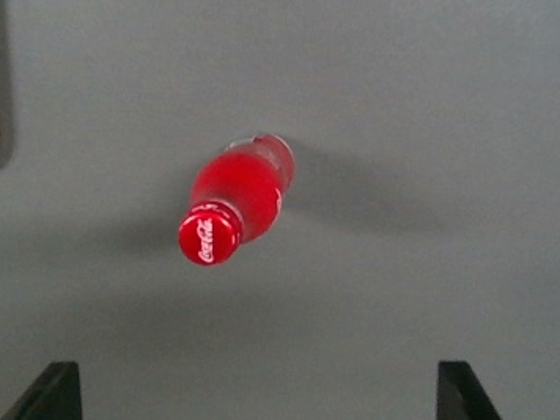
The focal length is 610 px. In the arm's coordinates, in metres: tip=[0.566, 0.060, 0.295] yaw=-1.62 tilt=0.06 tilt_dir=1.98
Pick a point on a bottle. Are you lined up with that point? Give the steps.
Bottle: at (236, 198)
Where the gripper would land: (300, 173)
Error right in the picture ~ -0.026 m
Error up in the picture ~ 0.014 m (as if seen from straight overhead; perspective puts the point's pixel below the landing spot)
Picture right, in the arm's axes = (cos(yaw), sin(yaw)) = (cos(-1.62), sin(-1.62)) = (-0.049, -0.999)
Picture up, in the arm's axes = (-sin(yaw), cos(yaw)) = (0.999, -0.049)
Move = error right * picture right + error up * picture up = -0.026 * (-0.049, -0.999) + 0.014 * (0.999, -0.049) = (0.015, 0.025) m
New position = tip + move = (0.566, 0.060) + (0.015, 0.025) = (0.581, 0.085) m
Length of the move = sqrt(0.015**2 + 0.025**2) = 0.029 m
Lined up (within 0.02 m)? 0.029 >= 0.02, so no
